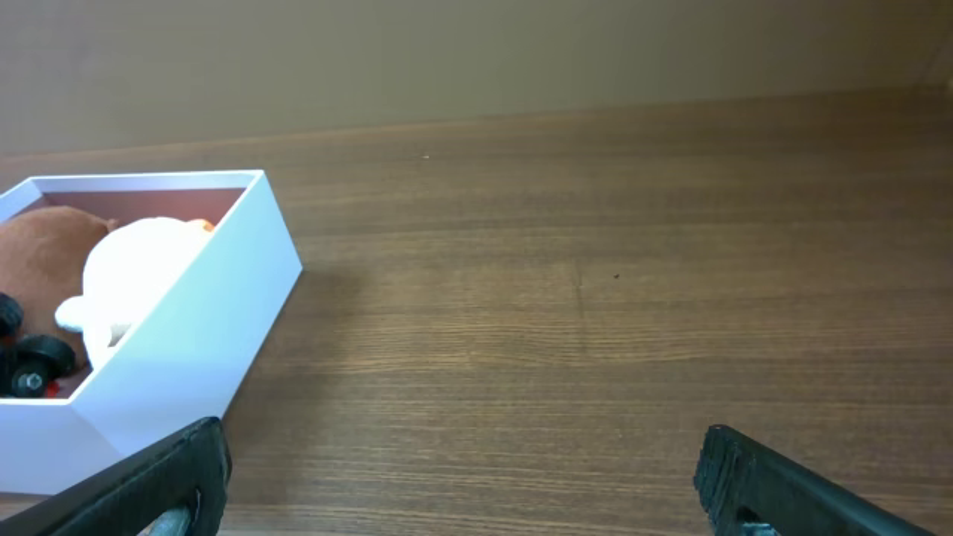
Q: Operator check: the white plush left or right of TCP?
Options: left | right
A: left
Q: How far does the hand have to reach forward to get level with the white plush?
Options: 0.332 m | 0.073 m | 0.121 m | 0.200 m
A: 0.200 m
